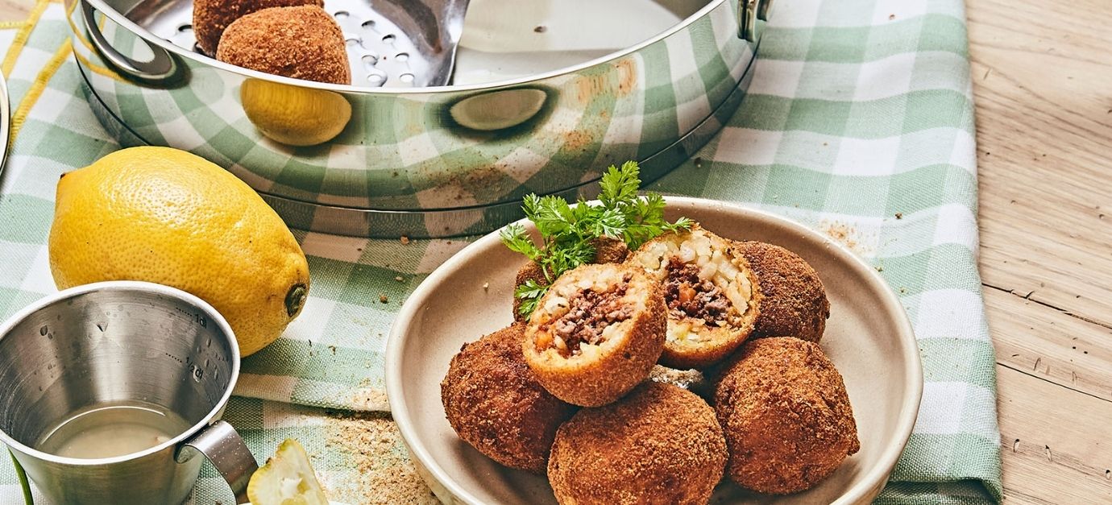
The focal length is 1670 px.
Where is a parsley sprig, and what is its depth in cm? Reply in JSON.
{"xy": [585, 228], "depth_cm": 56.8}
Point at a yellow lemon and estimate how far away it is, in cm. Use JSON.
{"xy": [180, 238], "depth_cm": 55.9}
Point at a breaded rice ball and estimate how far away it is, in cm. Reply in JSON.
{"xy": [784, 415], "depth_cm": 52.2}
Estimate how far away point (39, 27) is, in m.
0.757
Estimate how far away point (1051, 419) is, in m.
0.598
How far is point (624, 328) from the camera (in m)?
0.511
